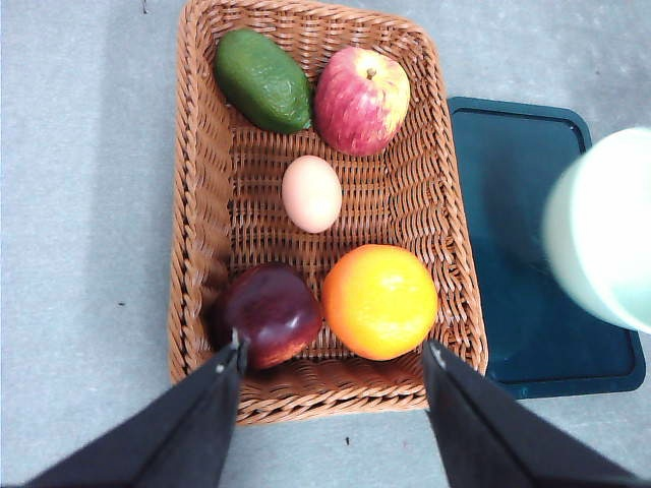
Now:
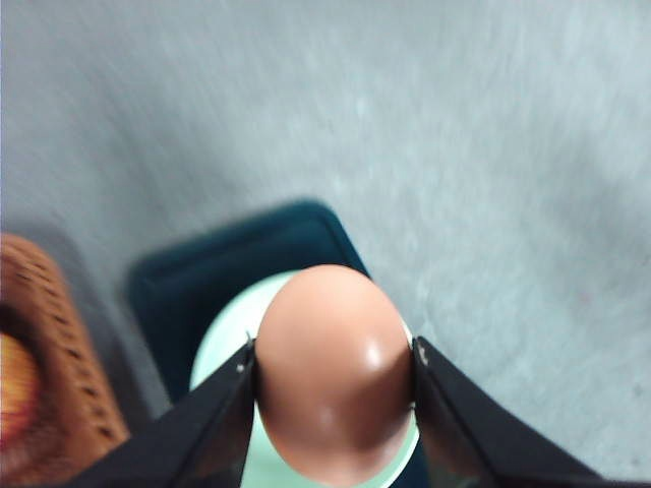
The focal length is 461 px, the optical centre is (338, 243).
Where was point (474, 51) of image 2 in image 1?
out of view
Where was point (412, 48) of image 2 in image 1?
out of view
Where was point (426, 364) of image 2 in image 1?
on the gripper
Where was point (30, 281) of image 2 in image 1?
[428, 61]
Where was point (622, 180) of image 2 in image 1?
out of view
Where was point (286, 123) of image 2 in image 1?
[567, 61]
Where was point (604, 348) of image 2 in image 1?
out of view
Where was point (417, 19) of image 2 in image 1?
out of view
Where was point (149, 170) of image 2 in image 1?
[469, 49]
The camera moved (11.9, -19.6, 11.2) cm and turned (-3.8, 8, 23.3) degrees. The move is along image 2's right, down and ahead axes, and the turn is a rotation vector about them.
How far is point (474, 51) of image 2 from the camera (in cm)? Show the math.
Same point in image 1: out of view, so can't triangulate
Estimated depth ≈ 48.9 cm
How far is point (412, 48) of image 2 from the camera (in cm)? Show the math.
Same point in image 1: out of view, so can't triangulate
Estimated depth ≈ 46.8 cm
